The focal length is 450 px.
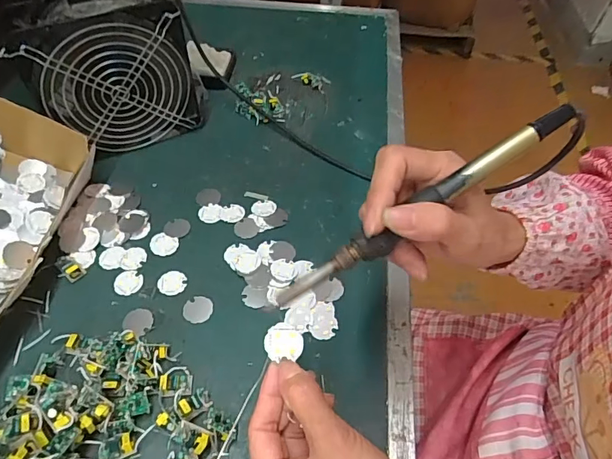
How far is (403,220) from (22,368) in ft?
1.03

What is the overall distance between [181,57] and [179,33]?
26 mm

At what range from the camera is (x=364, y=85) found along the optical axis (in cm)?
58.2

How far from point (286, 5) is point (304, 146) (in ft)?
1.09

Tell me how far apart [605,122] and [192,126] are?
185.0cm

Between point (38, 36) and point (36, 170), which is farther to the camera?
point (36, 170)

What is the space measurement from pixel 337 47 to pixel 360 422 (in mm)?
519

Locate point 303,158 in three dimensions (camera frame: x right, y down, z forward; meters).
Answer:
(-0.003, -0.079, 0.497)

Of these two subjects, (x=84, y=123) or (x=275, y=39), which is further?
(x=275, y=39)

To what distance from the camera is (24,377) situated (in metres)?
0.33

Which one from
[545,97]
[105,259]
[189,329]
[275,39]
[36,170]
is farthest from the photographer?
[545,97]

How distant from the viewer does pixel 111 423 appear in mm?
313

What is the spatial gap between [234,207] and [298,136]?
0.408 feet

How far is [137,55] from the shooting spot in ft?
1.40

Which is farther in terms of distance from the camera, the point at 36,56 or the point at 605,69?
the point at 605,69

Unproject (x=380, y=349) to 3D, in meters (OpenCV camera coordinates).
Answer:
(0.061, 0.098, 0.367)

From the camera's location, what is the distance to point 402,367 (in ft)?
1.17

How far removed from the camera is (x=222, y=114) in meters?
0.54

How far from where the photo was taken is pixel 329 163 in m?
0.49

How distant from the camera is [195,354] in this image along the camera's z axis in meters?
0.36

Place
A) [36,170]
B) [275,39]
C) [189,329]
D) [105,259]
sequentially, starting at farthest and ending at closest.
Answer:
[275,39], [36,170], [105,259], [189,329]

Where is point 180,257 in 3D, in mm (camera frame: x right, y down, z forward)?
(-117, 26, 413)

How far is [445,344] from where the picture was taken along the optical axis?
492 mm
